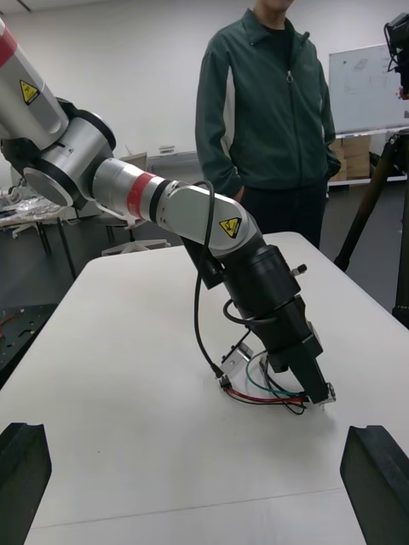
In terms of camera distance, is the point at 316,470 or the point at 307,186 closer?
the point at 316,470

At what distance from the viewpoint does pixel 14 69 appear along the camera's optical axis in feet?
1.168

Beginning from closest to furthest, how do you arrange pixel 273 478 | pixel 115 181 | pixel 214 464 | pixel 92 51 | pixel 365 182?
pixel 273 478 → pixel 214 464 → pixel 115 181 → pixel 92 51 → pixel 365 182

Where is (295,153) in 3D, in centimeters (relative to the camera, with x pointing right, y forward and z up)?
(31.4, 109.8, 39.5)

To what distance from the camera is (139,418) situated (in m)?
0.475

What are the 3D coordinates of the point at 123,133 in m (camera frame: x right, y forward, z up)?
(-1.009, 4.396, 1.852)

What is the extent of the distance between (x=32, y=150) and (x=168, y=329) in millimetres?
403

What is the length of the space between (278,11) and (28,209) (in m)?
2.500

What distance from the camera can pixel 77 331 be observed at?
28.25 inches

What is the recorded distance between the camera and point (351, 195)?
14.133 ft

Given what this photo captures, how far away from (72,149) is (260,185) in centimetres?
81.1

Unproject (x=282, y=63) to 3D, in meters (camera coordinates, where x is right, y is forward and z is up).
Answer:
(0.256, 1.027, 0.651)

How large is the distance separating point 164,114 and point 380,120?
8.792 feet

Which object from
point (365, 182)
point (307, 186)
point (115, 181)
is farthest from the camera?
point (365, 182)

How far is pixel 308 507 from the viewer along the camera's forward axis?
0.337m

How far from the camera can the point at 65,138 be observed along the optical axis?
0.428 metres

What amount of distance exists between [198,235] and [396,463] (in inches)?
13.90

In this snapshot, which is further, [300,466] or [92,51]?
[92,51]

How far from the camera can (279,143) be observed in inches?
42.75

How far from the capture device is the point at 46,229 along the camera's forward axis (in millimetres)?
4255

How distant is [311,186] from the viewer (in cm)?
117.1

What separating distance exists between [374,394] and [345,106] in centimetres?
445.7
